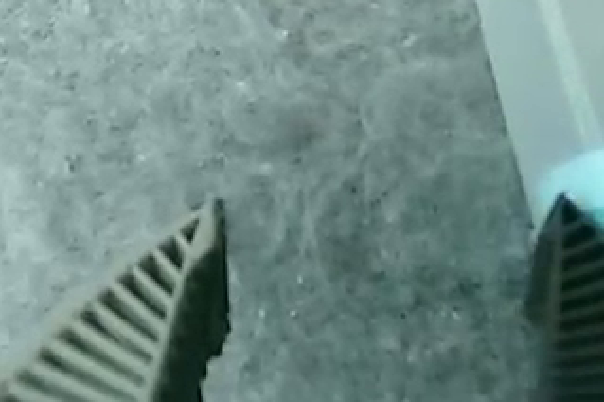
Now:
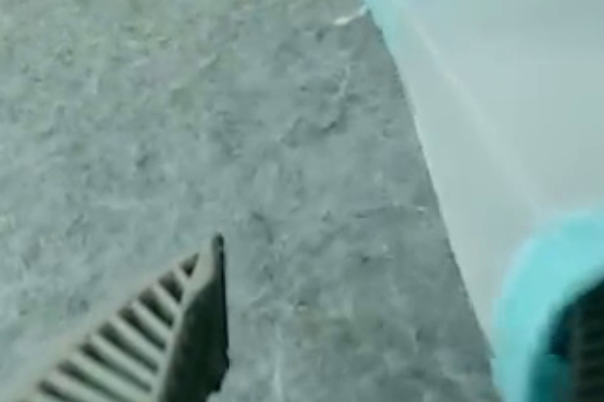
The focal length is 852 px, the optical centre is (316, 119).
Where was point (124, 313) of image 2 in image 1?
on the gripper
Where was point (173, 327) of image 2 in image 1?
on the gripper
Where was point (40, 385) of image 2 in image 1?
on the gripper
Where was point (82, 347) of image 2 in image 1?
on the gripper
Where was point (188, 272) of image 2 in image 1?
on the gripper
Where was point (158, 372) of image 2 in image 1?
on the gripper
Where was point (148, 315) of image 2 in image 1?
on the gripper
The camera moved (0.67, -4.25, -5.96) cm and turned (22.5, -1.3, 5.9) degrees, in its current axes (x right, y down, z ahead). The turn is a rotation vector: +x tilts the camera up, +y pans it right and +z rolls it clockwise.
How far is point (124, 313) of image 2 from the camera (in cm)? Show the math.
Match in image 1: it moves with the camera, so can't triangulate
Depth by eye ≈ 10.8 cm
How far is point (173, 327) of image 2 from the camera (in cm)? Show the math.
Match in image 1: it moves with the camera, so can't triangulate
Depth by eye ≈ 10.6 cm
